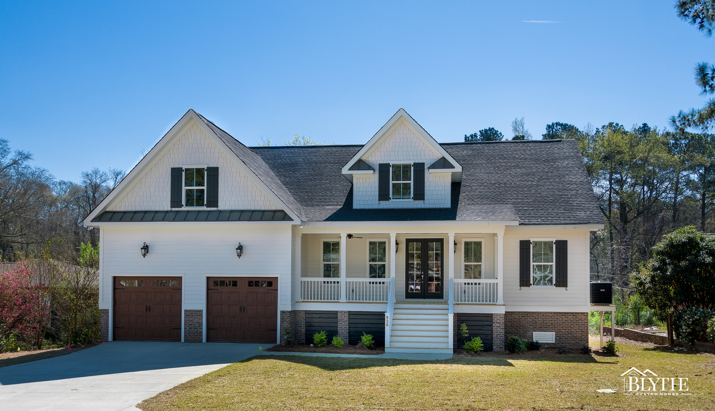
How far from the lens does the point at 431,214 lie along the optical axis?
53.6ft

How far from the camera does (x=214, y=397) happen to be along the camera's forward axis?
28.9ft

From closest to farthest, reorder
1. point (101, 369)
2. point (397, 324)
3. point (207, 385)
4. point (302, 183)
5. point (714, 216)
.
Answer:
point (207, 385), point (101, 369), point (397, 324), point (302, 183), point (714, 216)

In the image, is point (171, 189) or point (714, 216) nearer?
point (171, 189)

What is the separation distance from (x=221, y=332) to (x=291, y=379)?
261 inches

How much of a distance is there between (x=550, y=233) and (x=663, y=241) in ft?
12.7

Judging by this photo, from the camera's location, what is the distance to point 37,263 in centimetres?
1650

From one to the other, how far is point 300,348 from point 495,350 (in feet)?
18.0

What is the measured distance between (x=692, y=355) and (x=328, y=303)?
986 centimetres

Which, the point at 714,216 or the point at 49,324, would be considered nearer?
the point at 49,324

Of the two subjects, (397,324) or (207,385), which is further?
(397,324)

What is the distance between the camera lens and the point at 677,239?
16.2m

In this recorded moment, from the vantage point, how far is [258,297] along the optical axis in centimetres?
1603

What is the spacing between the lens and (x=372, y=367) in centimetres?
1148

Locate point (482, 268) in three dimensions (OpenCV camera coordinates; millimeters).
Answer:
(3956, 2000, 17031)

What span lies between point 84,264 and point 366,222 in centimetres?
1038

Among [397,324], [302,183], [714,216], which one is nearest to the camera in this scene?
[397,324]

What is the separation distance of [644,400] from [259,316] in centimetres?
1068

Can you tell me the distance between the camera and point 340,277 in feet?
53.5

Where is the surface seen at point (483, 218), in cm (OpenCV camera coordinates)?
(360, 37, 1534)

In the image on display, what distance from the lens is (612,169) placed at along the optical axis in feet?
115

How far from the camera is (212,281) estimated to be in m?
16.2

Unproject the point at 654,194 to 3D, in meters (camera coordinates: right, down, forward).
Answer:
(19.61, -0.72, 35.41)
